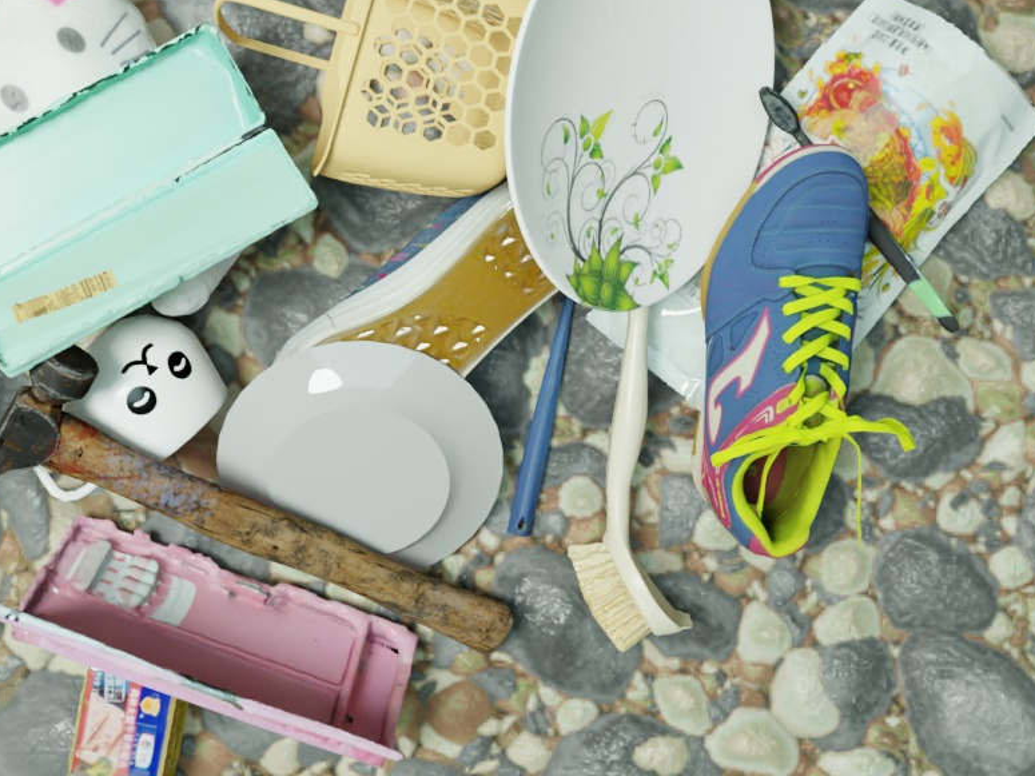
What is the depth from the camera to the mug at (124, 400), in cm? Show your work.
Edge pixels: (34, 470), (208, 354)
Physical size parallel to the image plane ≈ 12.3 cm
Size in pixels = √((208 − 34)² + (470 − 354)²) = 209 px
Focal length ≈ 1230 px
Depth = focal length × physical size / size in pixels = 1230 × 12.3 / 209 = 72.4 cm
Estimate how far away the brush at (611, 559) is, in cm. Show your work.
Edge pixels: (631, 310), (676, 634)
Physical size parallel to the image plane ≈ 19.9 cm
Size in pixels = √((676 − 631)² + (634 − 310)²) = 327 px
Depth = focal length × physical size / size in pixels = 1230 × 19.9 / 327 = 74.9 cm
